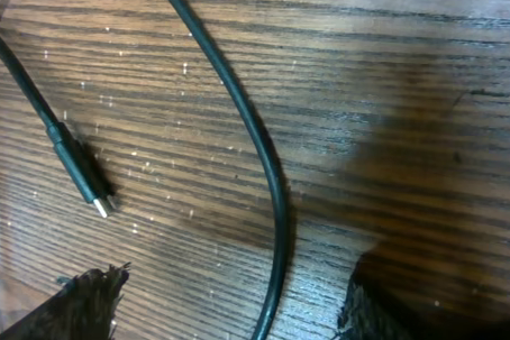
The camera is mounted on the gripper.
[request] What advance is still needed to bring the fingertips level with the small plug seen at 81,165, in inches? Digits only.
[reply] 1.4
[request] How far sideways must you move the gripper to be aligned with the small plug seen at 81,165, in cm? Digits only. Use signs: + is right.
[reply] -5.1
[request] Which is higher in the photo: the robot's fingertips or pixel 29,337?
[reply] the robot's fingertips
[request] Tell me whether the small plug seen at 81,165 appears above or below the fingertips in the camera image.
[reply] above
